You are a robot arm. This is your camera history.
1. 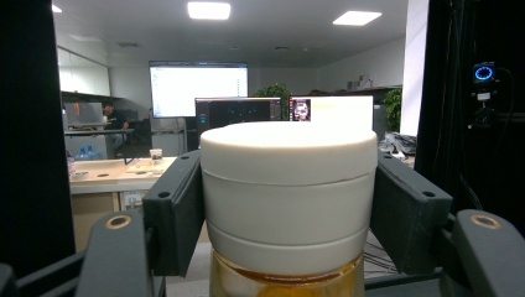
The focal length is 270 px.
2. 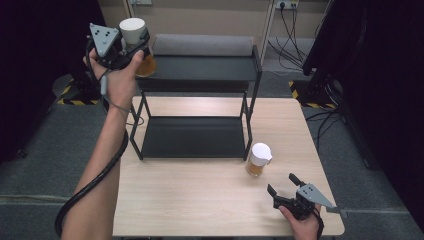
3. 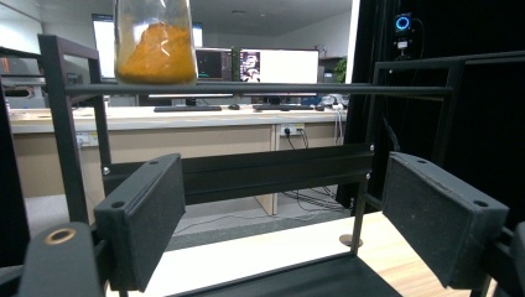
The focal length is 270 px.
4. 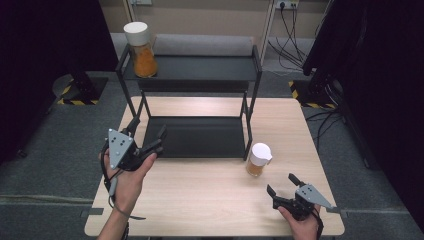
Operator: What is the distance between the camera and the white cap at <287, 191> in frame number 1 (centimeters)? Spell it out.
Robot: Six centimetres
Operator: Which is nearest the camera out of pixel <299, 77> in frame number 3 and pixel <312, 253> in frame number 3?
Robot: Pixel <312, 253> in frame number 3
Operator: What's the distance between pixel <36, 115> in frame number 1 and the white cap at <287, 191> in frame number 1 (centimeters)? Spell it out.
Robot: One hundred thirty-four centimetres
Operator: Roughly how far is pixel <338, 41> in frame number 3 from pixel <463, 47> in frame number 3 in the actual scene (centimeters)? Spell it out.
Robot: Four hundred fifty-eight centimetres
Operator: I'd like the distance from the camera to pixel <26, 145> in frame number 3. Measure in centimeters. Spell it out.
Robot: One hundred twenty-four centimetres
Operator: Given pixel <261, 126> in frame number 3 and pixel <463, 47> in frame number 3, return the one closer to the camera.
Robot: Pixel <463, 47> in frame number 3
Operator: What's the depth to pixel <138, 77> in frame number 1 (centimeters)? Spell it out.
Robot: Five hundred fifty-eight centimetres
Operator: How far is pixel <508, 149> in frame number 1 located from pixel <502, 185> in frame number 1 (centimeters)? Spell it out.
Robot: Fourteen centimetres
